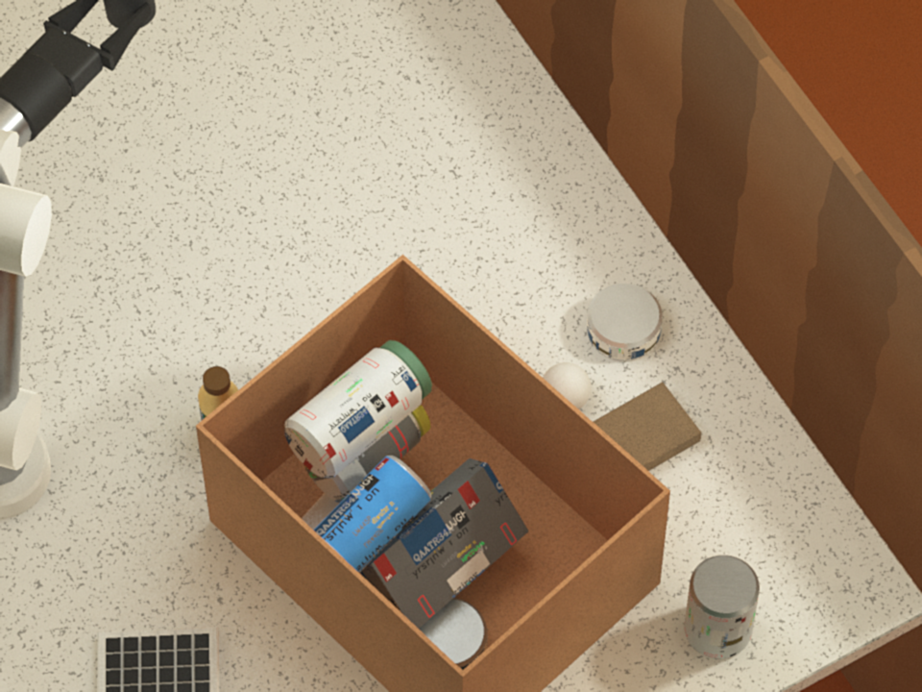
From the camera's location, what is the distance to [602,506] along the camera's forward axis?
3.639 m

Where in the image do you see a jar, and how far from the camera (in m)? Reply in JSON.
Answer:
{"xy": [357, 408], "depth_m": 3.525}

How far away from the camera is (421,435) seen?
3648mm

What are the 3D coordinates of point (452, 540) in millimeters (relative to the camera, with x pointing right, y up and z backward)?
(-9, -207, -3589)

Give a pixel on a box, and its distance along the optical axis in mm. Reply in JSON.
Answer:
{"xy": [651, 427], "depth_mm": 3739}

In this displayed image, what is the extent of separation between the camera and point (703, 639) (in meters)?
3.590

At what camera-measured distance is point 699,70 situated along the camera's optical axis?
387.0 cm

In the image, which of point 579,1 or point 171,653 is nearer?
point 171,653

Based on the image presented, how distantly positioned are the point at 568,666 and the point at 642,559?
15.1cm

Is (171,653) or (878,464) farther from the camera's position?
(878,464)

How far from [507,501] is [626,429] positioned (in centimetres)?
19.5

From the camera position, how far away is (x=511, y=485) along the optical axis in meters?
3.726

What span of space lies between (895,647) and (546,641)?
2.631 ft

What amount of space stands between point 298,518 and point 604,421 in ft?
1.446

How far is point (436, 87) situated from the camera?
13.100 feet

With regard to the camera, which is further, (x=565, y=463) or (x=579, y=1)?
(x=579, y=1)

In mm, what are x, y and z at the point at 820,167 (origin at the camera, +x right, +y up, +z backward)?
(392, 194, -3672)

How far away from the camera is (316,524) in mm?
3632

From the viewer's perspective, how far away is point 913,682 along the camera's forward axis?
4165 mm
